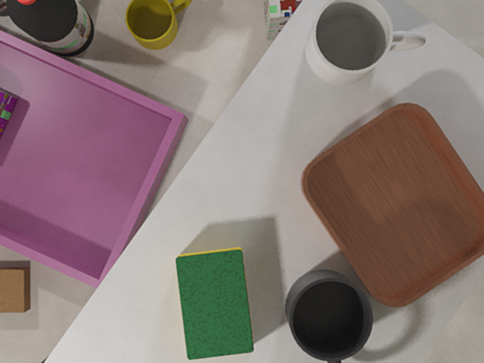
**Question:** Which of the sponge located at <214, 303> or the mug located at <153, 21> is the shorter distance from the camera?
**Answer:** The sponge.

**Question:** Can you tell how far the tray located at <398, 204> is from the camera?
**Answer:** 91.8 cm.

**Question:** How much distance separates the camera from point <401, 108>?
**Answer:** 89.7 cm.

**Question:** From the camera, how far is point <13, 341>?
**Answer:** 154.9 cm.

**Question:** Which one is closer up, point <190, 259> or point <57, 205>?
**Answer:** Point <190, 259>.

